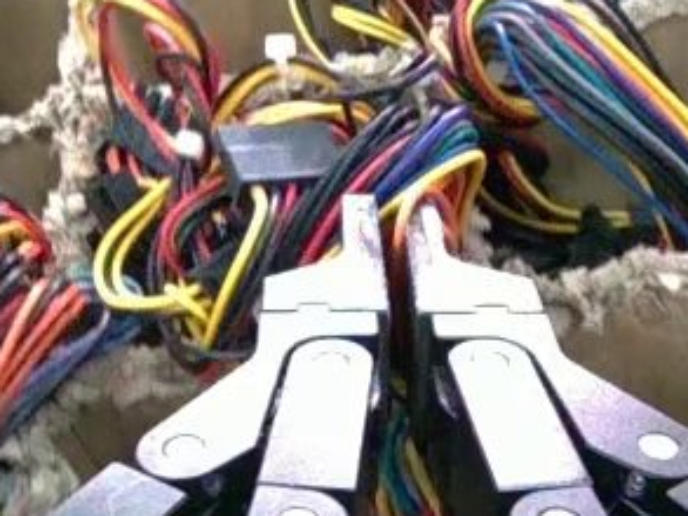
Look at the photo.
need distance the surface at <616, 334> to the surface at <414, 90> 0.077 metres
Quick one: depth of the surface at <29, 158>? 0.266 metres
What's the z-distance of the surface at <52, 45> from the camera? 0.329 metres
